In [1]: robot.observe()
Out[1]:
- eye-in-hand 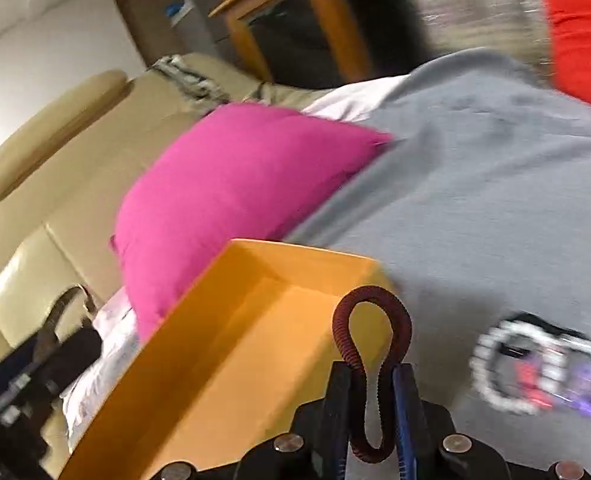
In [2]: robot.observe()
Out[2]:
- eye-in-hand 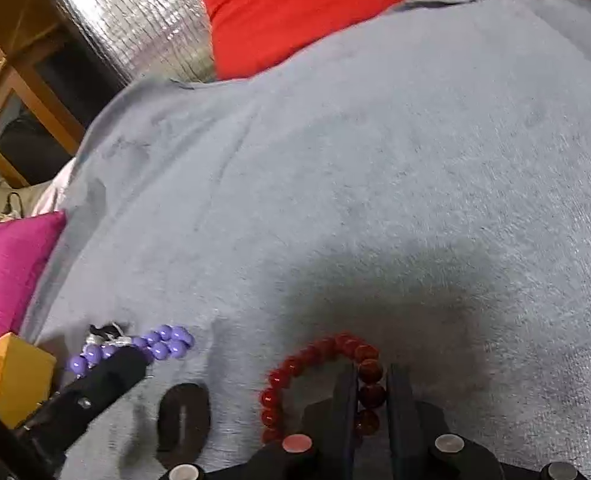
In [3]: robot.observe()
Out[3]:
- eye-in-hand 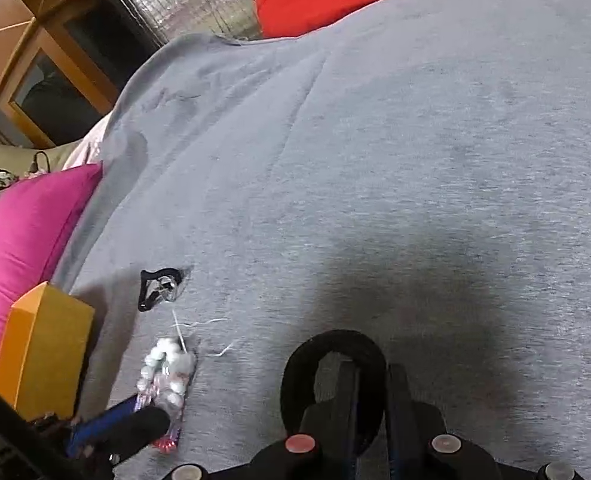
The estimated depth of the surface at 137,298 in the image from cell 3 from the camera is 30cm.
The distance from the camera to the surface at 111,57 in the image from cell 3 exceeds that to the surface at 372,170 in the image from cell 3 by 65cm.
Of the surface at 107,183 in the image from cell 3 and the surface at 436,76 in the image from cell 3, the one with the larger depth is the surface at 107,183 in the image from cell 3.
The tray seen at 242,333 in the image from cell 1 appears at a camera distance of 36cm.
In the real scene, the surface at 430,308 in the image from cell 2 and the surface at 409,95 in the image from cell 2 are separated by 19cm, point to point.
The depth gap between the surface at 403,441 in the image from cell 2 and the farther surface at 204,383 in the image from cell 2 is 11cm.
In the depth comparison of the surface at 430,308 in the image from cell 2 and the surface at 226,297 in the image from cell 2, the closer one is the surface at 430,308 in the image from cell 2.
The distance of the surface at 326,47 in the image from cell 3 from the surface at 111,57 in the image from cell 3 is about 78cm.
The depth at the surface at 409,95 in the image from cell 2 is 26cm.
